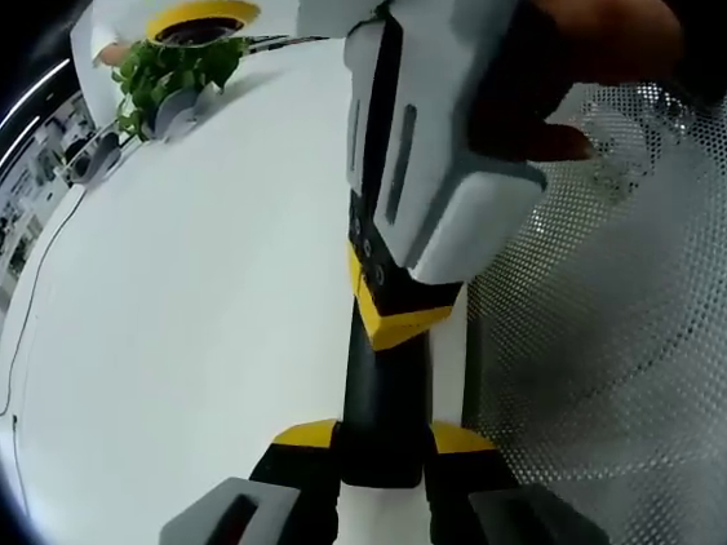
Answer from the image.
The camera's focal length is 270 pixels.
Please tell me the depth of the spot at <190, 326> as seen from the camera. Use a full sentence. The spot at <190, 326> sits 15.4 centimetres from the camera.
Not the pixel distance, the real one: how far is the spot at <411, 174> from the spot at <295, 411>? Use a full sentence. The real-world distance between the spot at <411, 174> and the spot at <295, 411> is approximately 12.4 centimetres.
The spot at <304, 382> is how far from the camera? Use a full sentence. Along the camera's viewing axis, the spot at <304, 382> is 13.1 centimetres out.
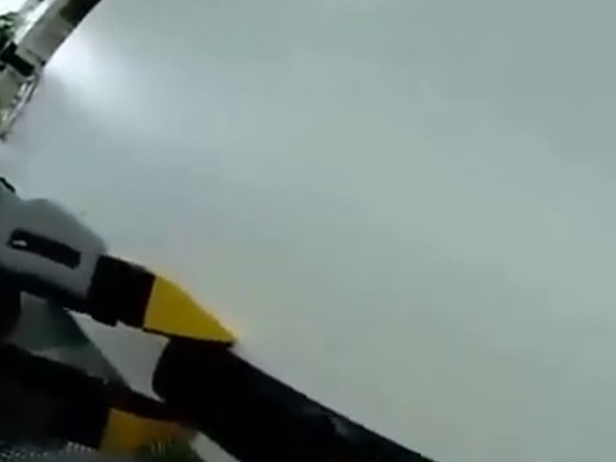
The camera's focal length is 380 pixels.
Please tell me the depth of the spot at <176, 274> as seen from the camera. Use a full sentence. The spot at <176, 274> sits 19.1 centimetres from the camera.
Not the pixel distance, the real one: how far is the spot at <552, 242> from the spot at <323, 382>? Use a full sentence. The real-world distance between the spot at <552, 242> and the spot at <323, 382> is approximately 10.5 centimetres.
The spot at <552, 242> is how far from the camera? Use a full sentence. Along the camera's viewing axis, the spot at <552, 242> is 12.3 centimetres out.
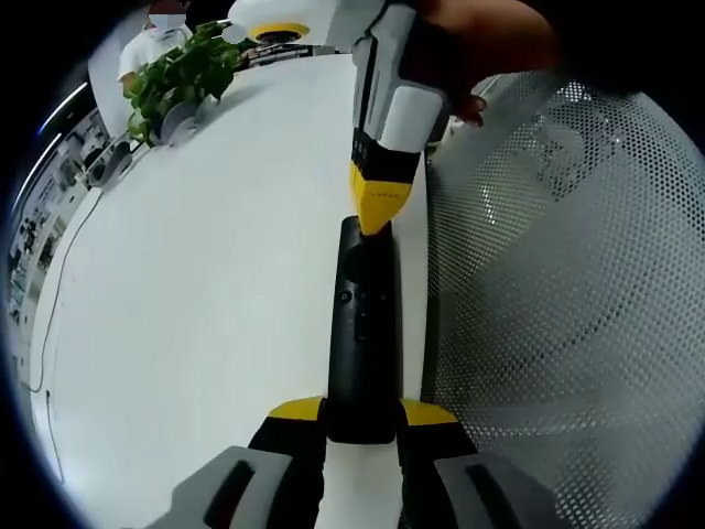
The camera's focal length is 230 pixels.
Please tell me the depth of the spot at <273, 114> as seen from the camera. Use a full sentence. The spot at <273, 114> sits 30.4 centimetres from the camera.
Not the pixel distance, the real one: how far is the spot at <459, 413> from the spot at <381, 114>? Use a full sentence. The real-world distance between the spot at <459, 413> and the spot at <381, 114> is approximately 15.8 centimetres.
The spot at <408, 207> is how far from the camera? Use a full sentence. Along the camera's viewing axis, the spot at <408, 207> is 18.9 centimetres out.
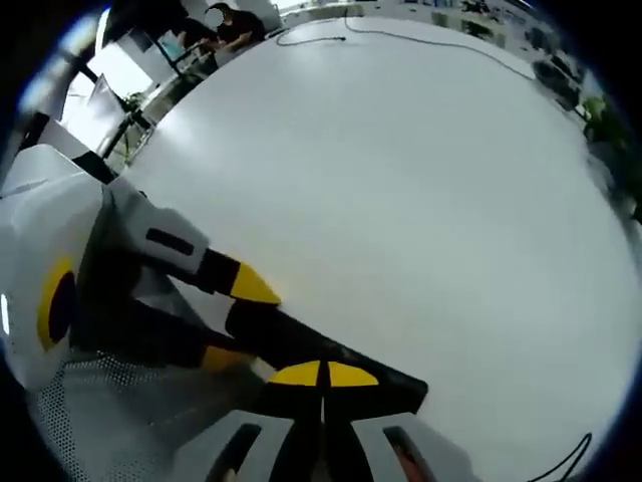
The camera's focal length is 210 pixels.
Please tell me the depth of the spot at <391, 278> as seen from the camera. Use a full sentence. The spot at <391, 278> sits 13.9 centimetres from the camera.
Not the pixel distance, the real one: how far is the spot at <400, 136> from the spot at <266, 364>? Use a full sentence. The real-world distance between the spot at <400, 136> and the spot at <266, 364> is approximately 23.3 centimetres.
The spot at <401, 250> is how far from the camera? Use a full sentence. Along the camera's viewing axis, the spot at <401, 250> is 14.3 centimetres out.
